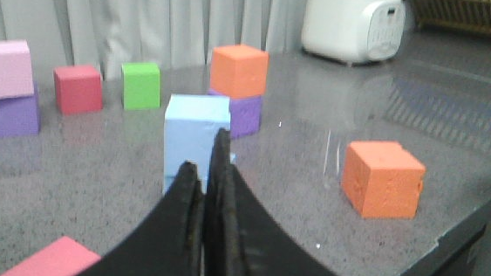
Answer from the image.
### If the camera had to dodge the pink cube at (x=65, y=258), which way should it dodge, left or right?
right

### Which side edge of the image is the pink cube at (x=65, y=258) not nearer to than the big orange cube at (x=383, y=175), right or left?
right

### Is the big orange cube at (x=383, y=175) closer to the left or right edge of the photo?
right

